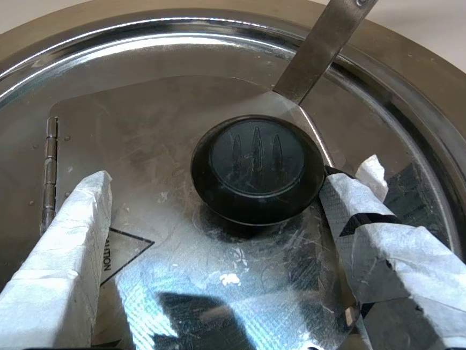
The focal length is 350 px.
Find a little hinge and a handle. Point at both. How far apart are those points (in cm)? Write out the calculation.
Little hinge: pixel (50, 160), depth ≈ 14.3 cm
Handle: pixel (320, 48), depth ≈ 13.7 cm
Gap across the image ≈ 11.9 cm
Depth gap = 14.3 - 13.7 = 0.6 cm
Straight-line distance = sqrt(gap across the image^2 + depth gap^2) = sqrt(11.9^2 + 0.6^2) = 11.9 cm
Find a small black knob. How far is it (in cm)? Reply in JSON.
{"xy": [258, 169], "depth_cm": 11.0}
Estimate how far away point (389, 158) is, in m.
0.14
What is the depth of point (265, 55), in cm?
17.7
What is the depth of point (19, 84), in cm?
17.2
